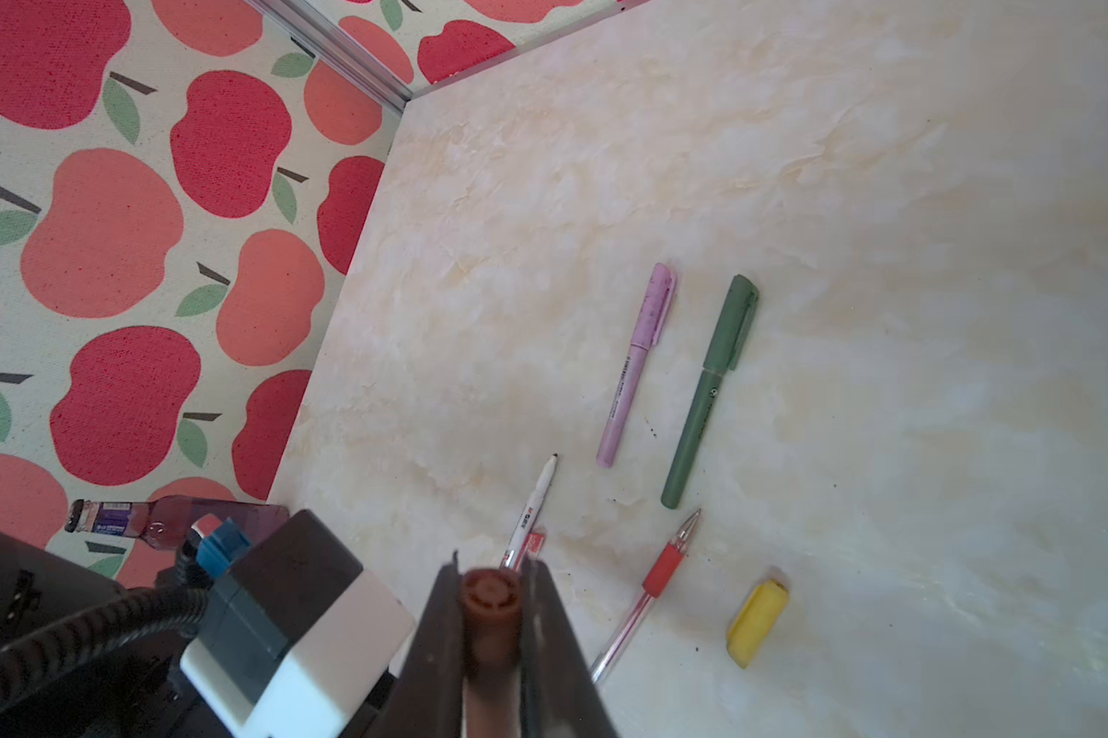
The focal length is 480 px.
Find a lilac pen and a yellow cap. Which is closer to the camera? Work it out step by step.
Lilac pen: at (663, 280), depth: about 33.6 cm
Yellow cap: at (758, 613), depth: about 24.1 cm
Compare the depths: 24.1 < 33.6
Closer to the camera: yellow cap
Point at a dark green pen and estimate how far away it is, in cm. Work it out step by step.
Pixel: (739, 307)
Opposite edges: (670, 508), (748, 280)
Size in the image = sqrt((748 - 670)^2 + (508 - 280)^2) = 241 px
Actual size: about 13.7 cm
Depth = focal length * actual size / size in the image = 480 * 13.7 / 241 = 27.3 cm
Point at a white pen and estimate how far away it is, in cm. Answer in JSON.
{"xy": [547, 471], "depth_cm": 35.8}
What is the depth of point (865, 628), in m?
0.220
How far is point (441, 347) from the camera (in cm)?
50.0
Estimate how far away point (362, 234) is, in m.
0.714
